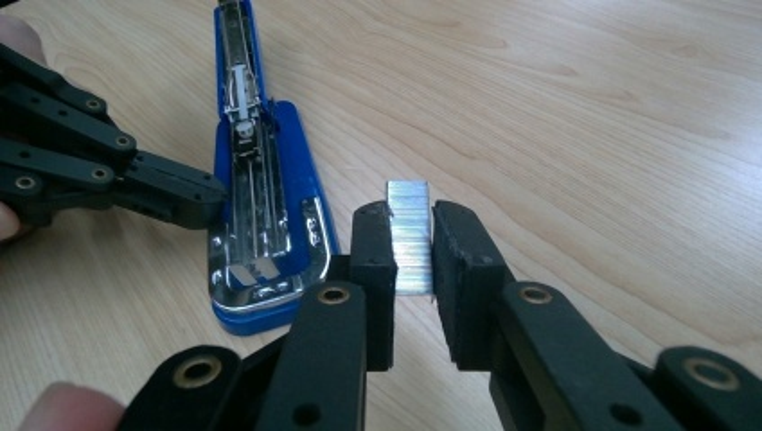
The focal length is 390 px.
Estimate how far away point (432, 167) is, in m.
0.206
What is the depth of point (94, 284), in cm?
18.8
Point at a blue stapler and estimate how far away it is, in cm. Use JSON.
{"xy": [274, 246], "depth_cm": 15.8}
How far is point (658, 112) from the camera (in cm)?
21.1
